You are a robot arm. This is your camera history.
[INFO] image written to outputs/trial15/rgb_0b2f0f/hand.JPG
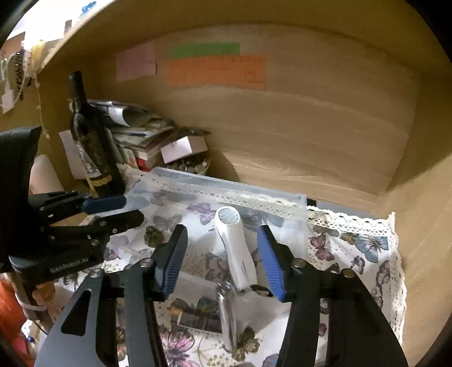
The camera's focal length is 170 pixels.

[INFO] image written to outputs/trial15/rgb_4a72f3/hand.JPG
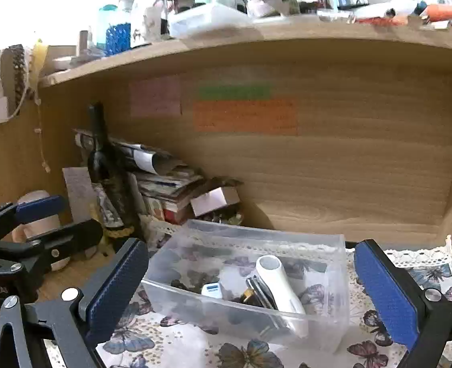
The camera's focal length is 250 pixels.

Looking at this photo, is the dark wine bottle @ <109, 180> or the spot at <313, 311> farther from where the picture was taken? The dark wine bottle @ <109, 180>.
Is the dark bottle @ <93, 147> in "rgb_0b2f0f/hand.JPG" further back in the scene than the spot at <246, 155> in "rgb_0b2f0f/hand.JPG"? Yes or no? No.
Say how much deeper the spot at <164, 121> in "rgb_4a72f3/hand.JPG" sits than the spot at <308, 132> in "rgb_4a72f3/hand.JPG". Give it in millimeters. 112mm.
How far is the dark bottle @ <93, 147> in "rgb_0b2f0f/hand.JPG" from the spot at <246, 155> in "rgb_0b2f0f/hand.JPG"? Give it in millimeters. 313mm.
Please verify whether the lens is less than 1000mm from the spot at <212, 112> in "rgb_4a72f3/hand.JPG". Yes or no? Yes.
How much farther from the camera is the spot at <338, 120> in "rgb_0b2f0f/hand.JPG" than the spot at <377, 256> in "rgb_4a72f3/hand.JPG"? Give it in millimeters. 158mm.
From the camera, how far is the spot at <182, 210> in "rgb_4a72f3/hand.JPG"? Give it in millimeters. 470mm.
